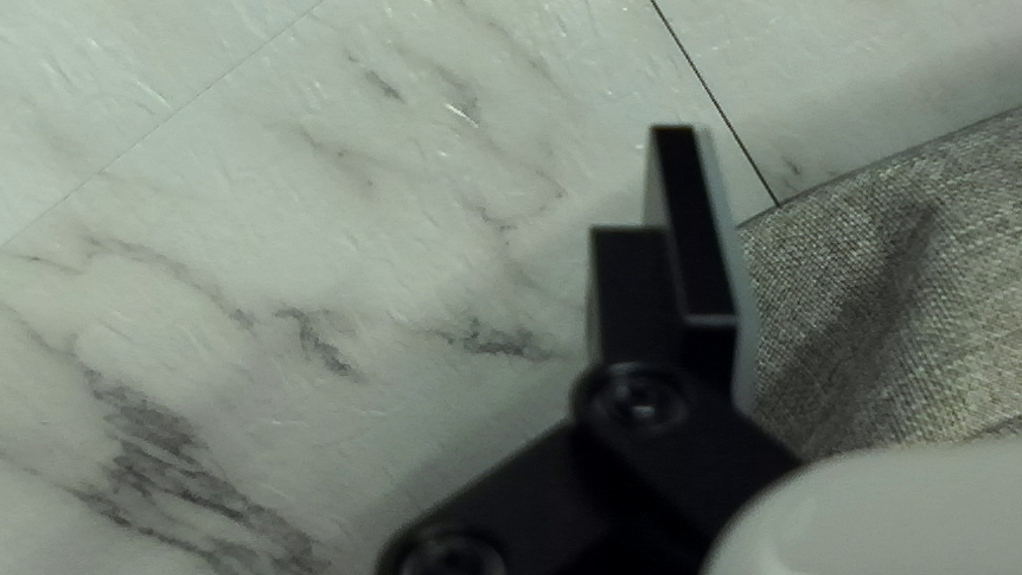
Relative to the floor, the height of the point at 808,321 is 42 millimeters.
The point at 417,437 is 0 millimeters above the floor.
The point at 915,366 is 91 millimeters above the floor.
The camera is 295 millimeters above the floor.
